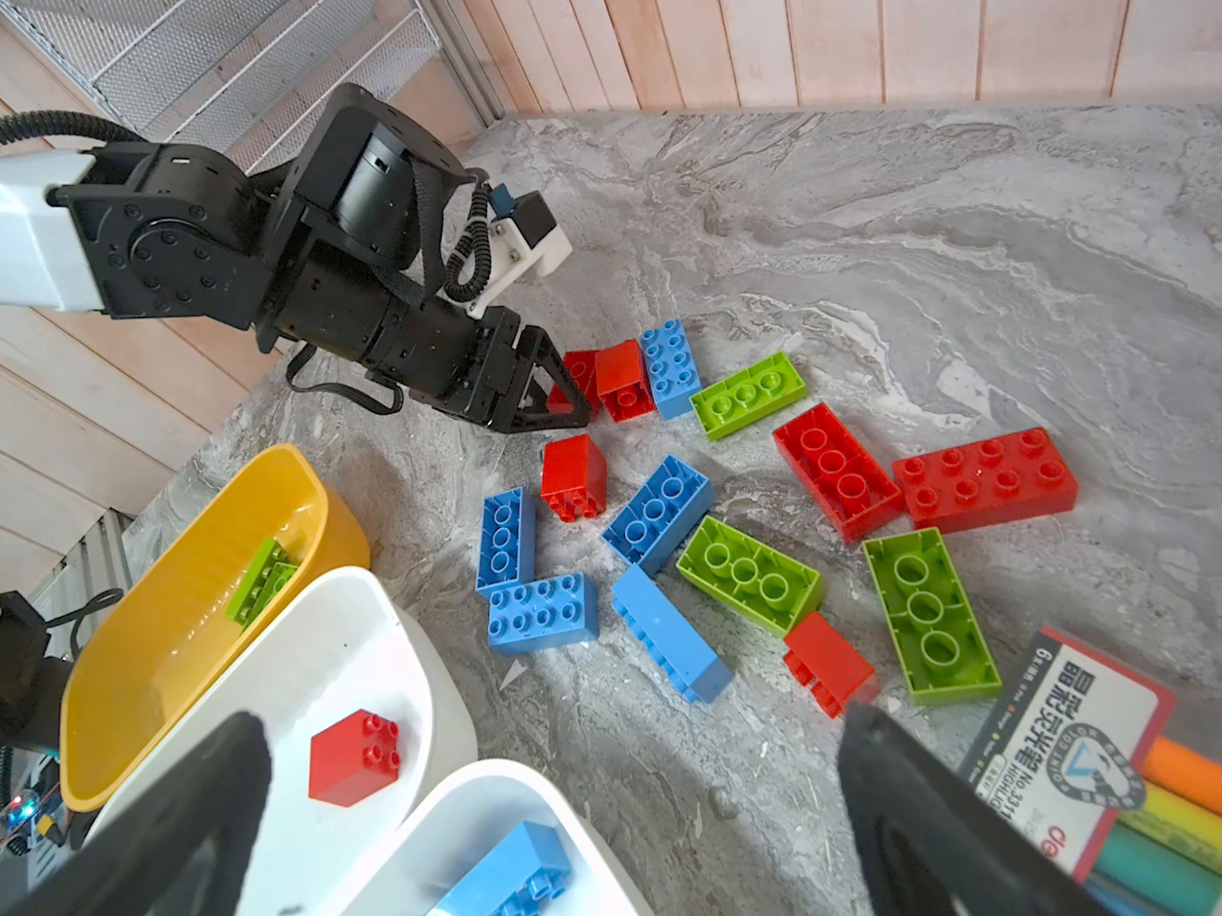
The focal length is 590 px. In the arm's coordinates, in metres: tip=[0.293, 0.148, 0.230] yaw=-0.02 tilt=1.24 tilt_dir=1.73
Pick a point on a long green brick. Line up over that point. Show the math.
Long green brick: at (948, 663)
Spot straight below the gripper: (792, 878)
Error right in the image ≈ 0.082 m
Error up in the image ≈ 0.060 m
Image right, in the arm's axes = (cos(yaw), sin(yaw)) = (cos(-0.02), sin(-0.02)) = (1.000, -0.020)
Image up, in the arm's axes = (-sin(yaw), cos(yaw)) = (0.020, 1.000)
Move = error right × image right + error up × image up = 0.082 × (1.000, -0.020) + 0.060 × (0.020, 1.000) = (0.083, 0.058) m
Goal = tip + move = (0.293, 0.148) + (0.083, 0.058) = (0.376, 0.206) m
Length of the move = √(0.083² + 0.058²) = 0.101 m
Lined up before moving (within 0.02 m)? 0.101 ≥ 0.02, so no
